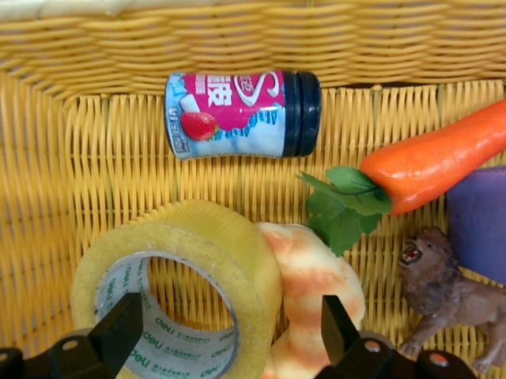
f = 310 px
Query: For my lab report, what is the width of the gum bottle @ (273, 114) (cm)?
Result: 4.1 cm
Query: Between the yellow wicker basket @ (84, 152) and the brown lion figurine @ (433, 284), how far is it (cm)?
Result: 23.7 cm
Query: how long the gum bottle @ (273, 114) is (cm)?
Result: 8.0 cm
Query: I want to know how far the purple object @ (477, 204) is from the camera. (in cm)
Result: 17.8 cm
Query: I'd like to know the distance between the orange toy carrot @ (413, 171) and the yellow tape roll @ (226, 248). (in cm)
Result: 11.0 cm
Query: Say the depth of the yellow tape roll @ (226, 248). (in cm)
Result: 14.9 cm
